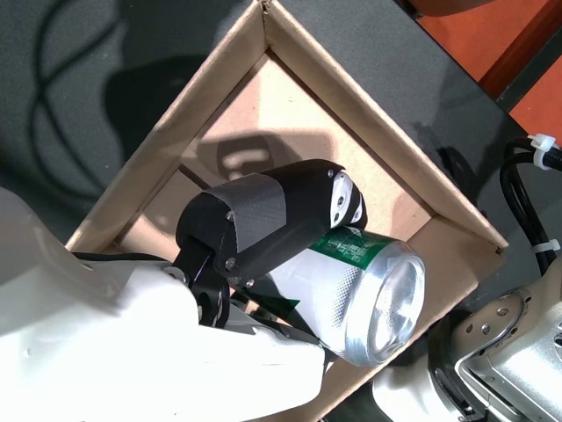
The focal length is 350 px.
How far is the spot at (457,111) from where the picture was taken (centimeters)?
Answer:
About 26.8 cm.
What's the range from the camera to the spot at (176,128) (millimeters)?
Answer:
215 mm.
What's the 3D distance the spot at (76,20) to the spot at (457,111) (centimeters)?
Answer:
Somewhere around 29.0 cm.
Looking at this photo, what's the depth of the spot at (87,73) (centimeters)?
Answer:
Its depth is about 25.4 cm.
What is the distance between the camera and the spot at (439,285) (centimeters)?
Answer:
The camera is 23.9 cm from the spot at (439,285).
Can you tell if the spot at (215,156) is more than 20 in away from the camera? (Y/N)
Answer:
N.
